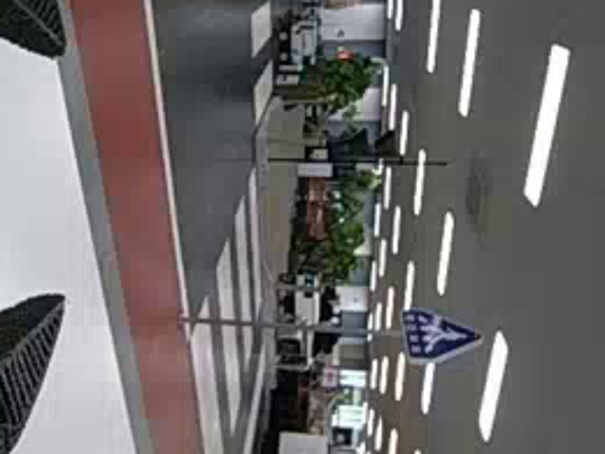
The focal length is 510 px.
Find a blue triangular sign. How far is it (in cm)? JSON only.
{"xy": [440, 338], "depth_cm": 317.6}
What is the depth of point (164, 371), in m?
3.380
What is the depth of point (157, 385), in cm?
325.8
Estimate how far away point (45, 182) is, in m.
0.411
